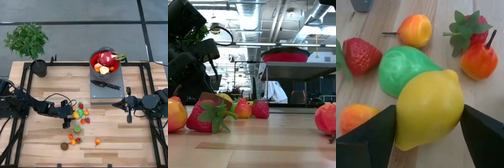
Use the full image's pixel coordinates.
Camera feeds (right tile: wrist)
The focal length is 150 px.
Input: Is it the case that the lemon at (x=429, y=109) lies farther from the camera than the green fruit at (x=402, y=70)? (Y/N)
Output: N.
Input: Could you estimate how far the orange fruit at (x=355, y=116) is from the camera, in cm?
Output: 9.4
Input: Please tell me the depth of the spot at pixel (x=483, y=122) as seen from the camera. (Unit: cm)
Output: 7.7
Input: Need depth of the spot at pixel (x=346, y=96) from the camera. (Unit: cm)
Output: 12.8
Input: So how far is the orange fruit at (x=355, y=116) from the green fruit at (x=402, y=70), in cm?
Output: 4.7
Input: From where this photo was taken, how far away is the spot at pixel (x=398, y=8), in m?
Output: 0.178
